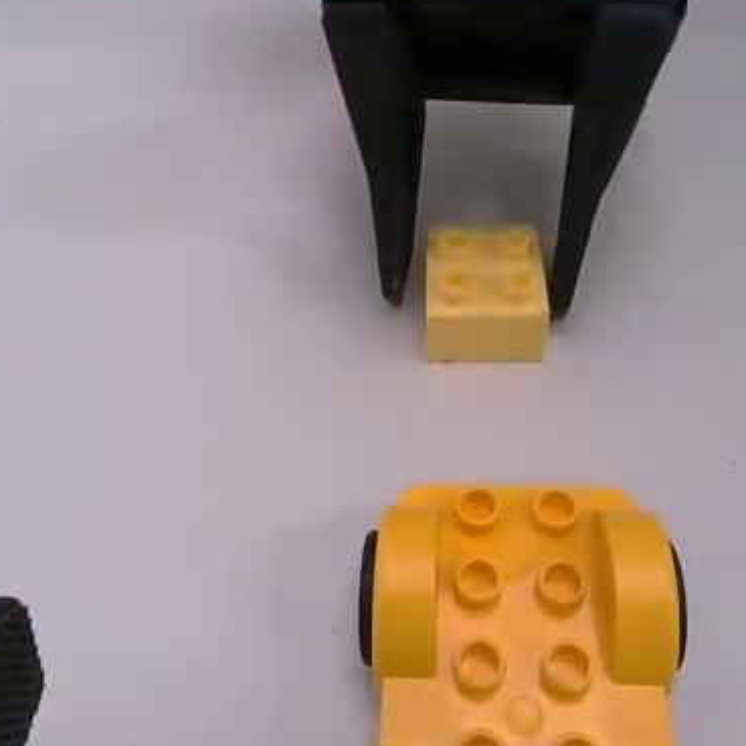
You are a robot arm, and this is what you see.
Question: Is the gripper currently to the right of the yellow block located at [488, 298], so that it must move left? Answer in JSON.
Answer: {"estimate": false}

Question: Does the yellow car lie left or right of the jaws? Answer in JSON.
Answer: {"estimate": "right"}

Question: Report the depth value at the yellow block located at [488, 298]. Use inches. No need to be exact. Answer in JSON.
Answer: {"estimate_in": 8}

